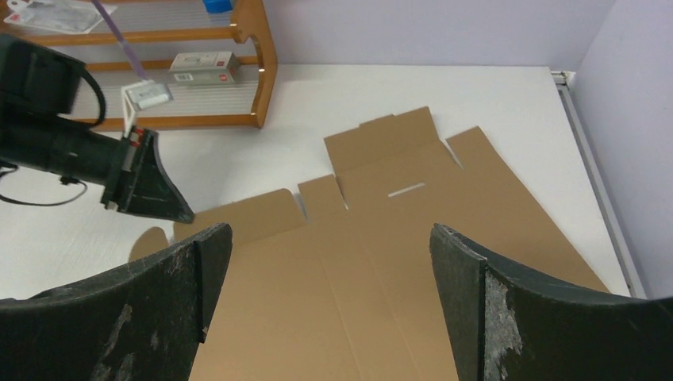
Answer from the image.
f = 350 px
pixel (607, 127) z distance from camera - 20.7 in
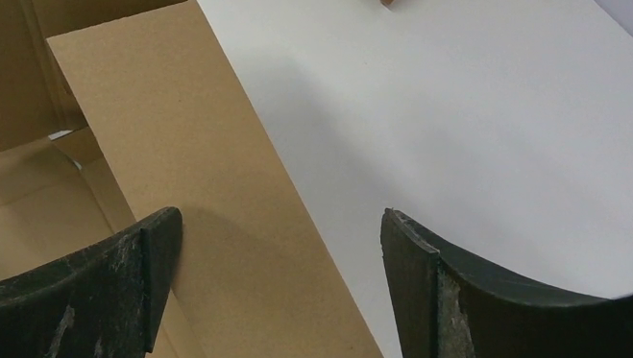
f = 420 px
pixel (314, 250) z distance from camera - 6.5 in
